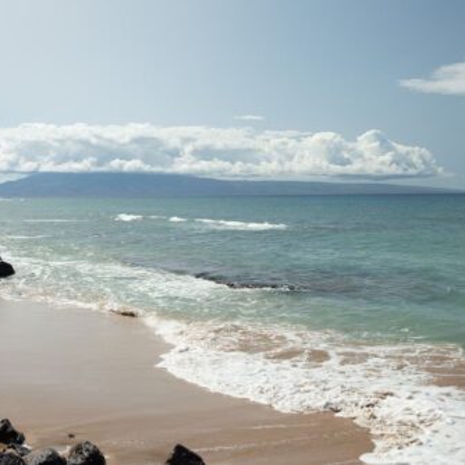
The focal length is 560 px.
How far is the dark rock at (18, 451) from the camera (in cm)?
700.0
